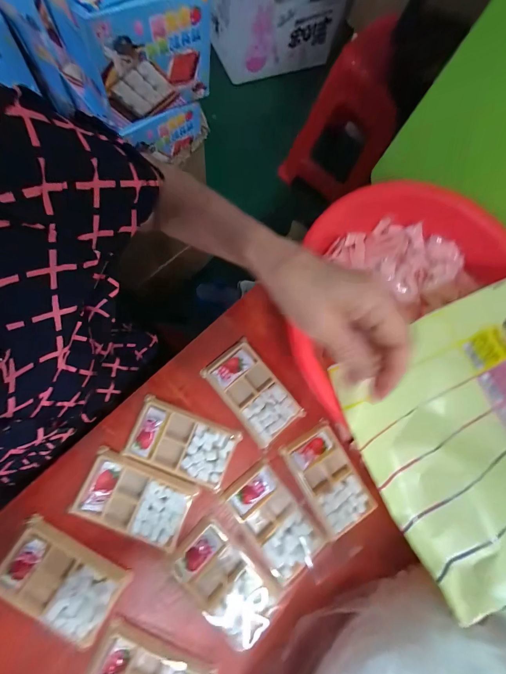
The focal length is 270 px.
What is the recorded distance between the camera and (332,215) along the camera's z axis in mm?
317

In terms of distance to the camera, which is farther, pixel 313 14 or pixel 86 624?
pixel 313 14

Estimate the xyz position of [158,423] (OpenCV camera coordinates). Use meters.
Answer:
(-0.121, 0.111, 0.344)

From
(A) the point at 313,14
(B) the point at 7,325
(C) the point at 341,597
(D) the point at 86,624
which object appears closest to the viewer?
(B) the point at 7,325

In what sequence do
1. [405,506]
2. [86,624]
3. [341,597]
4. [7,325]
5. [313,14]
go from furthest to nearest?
[313,14], [341,597], [86,624], [405,506], [7,325]

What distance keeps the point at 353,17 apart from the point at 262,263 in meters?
1.236

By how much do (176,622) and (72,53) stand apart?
0.770 meters

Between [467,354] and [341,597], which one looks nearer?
[467,354]

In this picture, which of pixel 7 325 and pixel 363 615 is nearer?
pixel 7 325

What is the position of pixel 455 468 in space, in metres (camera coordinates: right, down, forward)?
(0.200, 0.130, 0.266)

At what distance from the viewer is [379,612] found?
1.019 ft

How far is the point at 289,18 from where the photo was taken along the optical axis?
0.916 meters

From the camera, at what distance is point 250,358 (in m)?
0.375

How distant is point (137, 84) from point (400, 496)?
59.7 cm

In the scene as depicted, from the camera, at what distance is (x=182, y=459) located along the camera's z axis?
343 millimetres

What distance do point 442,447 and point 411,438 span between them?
32 millimetres

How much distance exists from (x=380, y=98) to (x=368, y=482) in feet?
3.359

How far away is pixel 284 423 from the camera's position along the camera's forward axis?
1.201 ft

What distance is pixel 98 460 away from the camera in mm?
331

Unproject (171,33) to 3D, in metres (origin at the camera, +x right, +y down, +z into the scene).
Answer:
(-0.104, -0.388, 0.342)

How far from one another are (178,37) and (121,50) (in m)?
0.078

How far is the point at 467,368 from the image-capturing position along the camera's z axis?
0.301m

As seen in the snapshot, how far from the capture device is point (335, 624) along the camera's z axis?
1.052ft
